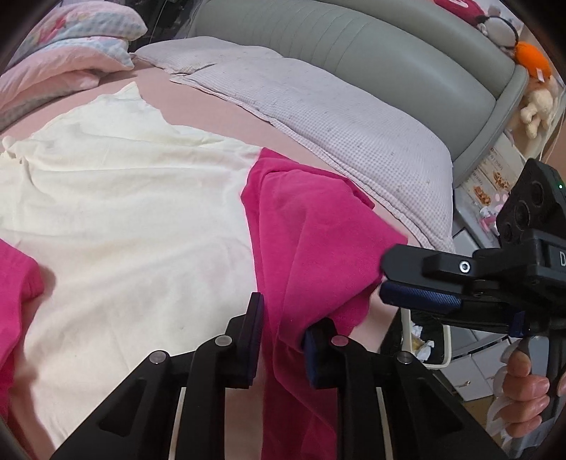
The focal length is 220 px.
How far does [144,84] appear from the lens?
366 millimetres

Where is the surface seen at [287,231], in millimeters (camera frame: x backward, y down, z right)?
(-130, -4, 4)

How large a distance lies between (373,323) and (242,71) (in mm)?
573

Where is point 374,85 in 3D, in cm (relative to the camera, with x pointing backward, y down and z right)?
(-51.0, -48.3, 30.1)

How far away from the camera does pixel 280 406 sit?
96 millimetres

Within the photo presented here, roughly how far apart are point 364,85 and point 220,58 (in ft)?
1.508

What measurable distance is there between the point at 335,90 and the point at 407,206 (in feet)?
1.228

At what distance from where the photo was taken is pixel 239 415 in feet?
0.307

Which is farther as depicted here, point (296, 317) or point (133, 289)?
point (133, 289)

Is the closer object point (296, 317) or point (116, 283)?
point (296, 317)

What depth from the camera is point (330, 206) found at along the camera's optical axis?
0.106m

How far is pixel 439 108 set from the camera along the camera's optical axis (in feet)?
1.379

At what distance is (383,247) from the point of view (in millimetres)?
91

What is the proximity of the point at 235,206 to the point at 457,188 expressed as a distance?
2.138 ft

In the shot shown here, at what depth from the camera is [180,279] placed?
13.5 cm

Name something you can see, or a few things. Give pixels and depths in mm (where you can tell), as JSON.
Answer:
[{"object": "padded grey headboard", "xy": [389, 50]}, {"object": "checked pillow", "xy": [354, 131], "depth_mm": 313}, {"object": "bed", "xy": [212, 117], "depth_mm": 318}]

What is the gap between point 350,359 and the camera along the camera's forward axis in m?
0.064
